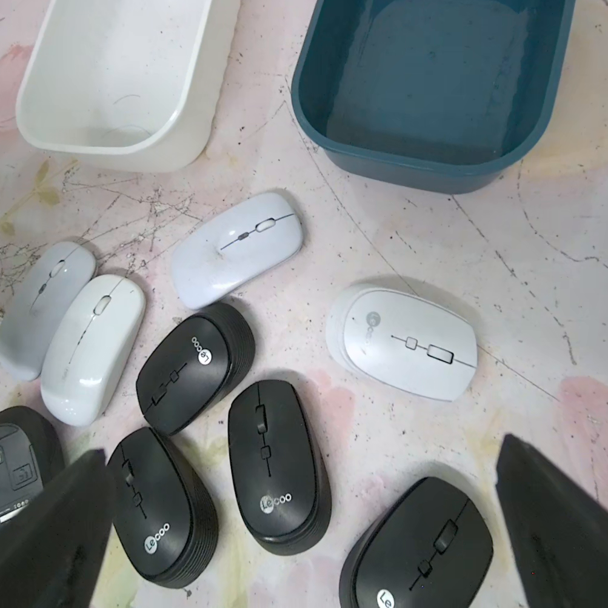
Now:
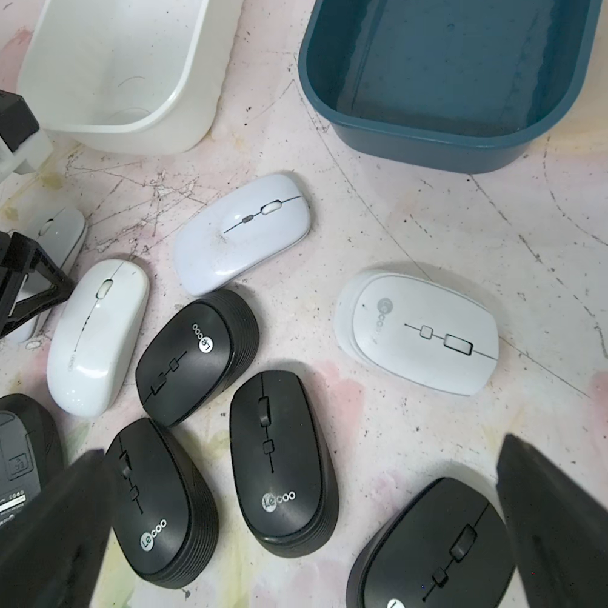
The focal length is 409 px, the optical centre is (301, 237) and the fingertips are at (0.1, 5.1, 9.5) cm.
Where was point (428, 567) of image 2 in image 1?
[413, 560]
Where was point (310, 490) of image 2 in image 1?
[305, 491]
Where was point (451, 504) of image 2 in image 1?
[434, 500]
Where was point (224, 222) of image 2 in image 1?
[220, 238]
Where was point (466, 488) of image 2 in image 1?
[448, 486]
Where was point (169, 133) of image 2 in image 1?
[165, 153]
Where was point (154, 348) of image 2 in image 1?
[154, 360]
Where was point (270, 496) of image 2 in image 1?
[268, 498]
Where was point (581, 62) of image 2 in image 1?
[550, 93]
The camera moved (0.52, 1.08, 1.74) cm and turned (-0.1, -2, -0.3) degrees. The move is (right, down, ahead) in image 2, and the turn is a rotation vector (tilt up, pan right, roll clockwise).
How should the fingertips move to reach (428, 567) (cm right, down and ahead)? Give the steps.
In image 1: (413, 560)
Lens distortion: small
With the camera's turn undone = (413, 560) rotated by (0.1, 2, 0.3) degrees = (427, 563)
Disparity in y = 563 - 567 = -4 px, too small to triangulate
Depth: about 21.4 cm
Right of the camera: about 6.7 cm
Down from the camera: about 16.2 cm
From the fingertips = (right, down, depth) - fingertips = (6.7, 16.2, 21.4) - (0.1, 5.1, 9.5) = (6.6, 11.1, 11.9) cm
Between the fingers? no
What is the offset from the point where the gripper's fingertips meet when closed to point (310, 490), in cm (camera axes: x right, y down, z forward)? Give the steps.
In image 1: (305, 491)
Lens distortion: small
With the camera's turn undone = (305, 491) rotated by (0.1, 2, 0.3) degrees = (318, 490)
Disparity in x = 318 - 310 = 8 px, too small to triangulate
Depth: about 23.5 cm
Right of the camera: about 0.5 cm
Down from the camera: about 13.6 cm
From the fingertips = (right, down, depth) - fingertips = (0.5, 13.6, 23.5) - (0.1, 5.1, 9.5) = (0.4, 8.5, 14.0) cm
Between the fingers? no
